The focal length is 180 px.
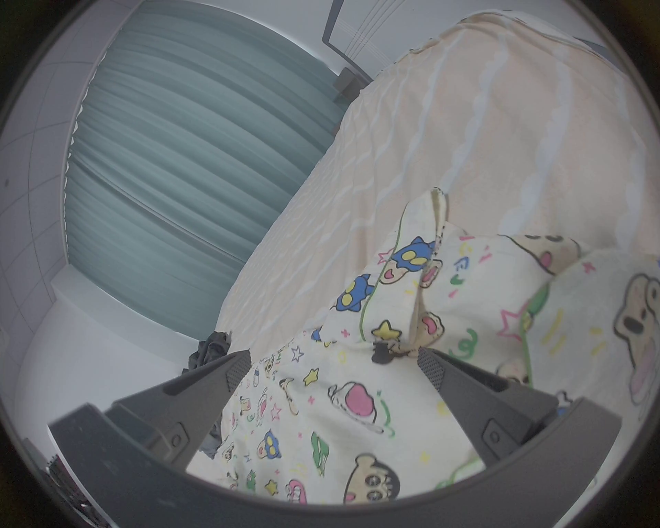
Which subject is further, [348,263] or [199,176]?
[199,176]

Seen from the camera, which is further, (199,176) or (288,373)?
(199,176)

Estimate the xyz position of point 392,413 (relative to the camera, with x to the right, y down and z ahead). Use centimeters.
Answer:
(4.1, 9.7, 9.2)

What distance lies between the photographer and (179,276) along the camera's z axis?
152.1cm

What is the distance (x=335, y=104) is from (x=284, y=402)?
5.240 ft

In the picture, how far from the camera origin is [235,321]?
0.68m

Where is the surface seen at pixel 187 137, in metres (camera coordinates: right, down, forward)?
(-1.034, -0.923, 0.905)

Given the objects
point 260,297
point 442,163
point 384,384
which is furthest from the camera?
point 260,297

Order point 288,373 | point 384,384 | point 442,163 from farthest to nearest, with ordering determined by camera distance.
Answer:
point 288,373 > point 442,163 > point 384,384

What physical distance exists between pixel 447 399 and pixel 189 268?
2.04 meters

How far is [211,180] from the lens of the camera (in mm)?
1138

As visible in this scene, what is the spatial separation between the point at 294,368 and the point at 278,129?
1416 millimetres

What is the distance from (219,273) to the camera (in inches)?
62.77

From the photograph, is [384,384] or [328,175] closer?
[384,384]

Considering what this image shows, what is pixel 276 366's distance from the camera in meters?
0.24

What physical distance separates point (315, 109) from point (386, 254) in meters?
1.42

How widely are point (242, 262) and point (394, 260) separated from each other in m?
1.67

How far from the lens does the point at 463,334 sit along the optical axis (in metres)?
0.09

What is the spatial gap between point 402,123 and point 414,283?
237 millimetres

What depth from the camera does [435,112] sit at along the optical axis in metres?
0.14

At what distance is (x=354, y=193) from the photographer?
0.978ft

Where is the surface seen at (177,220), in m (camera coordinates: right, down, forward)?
(-1.299, -0.370, 1.211)

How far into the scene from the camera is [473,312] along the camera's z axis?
8.5cm
